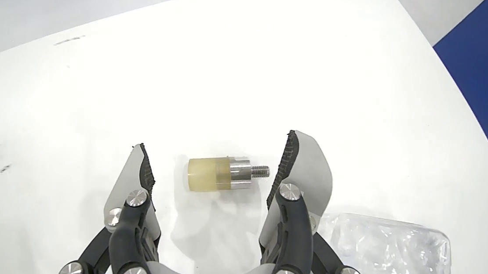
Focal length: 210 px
Operator: Estimate the actual length of the small cream-and-metal cylinder located at (x=213, y=176). Roughly is fine.
Robot: 6 centimeters
Operator: How far away from the viewer does the small cream-and-metal cylinder located at (x=213, y=176) sit? Roughly is fine.
Robot: 15 centimeters
